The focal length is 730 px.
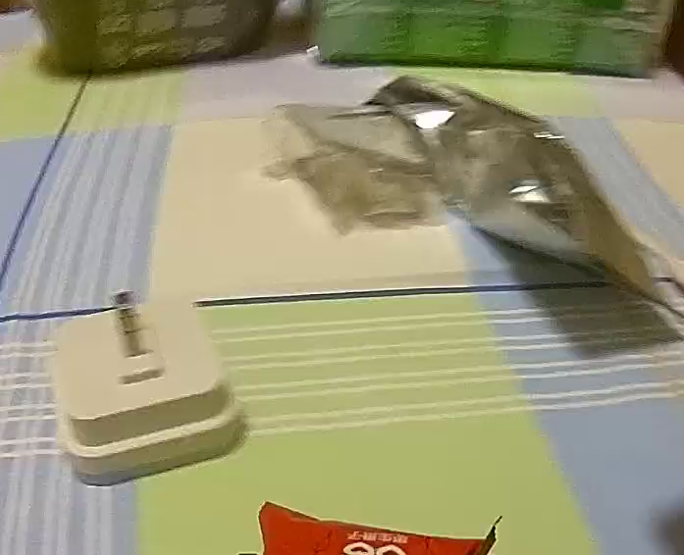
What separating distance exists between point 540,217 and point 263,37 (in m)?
0.316

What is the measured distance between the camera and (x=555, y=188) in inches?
11.28

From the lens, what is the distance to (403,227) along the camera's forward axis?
35.4cm

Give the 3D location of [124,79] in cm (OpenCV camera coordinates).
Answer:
(-14.8, -13.8, 47.7)

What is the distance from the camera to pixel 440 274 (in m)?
0.329

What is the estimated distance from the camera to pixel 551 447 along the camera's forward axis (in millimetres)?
254

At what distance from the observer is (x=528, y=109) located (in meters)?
0.474

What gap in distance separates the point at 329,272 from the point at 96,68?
0.872 feet

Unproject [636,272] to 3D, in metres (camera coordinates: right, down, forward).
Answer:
(0.120, -0.005, 0.286)

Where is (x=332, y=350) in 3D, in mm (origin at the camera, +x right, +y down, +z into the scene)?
(-4, 29, 288)

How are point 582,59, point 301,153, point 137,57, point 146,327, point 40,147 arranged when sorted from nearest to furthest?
point 146,327 → point 301,153 → point 40,147 → point 137,57 → point 582,59

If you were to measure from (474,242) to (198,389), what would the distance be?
168mm

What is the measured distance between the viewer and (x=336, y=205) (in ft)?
1.199

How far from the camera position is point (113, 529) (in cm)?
22.0

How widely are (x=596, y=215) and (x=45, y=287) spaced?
23.7 cm

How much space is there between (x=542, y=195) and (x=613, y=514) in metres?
0.128

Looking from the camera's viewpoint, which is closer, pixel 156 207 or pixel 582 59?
pixel 156 207

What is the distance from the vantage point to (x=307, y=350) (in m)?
0.288

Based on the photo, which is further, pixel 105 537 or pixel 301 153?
pixel 301 153

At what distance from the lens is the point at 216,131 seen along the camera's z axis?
422mm

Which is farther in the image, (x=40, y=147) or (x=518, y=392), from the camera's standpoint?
(x=40, y=147)

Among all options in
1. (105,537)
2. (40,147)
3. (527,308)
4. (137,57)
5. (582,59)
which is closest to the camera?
(105,537)

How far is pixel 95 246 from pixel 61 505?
0.468 feet
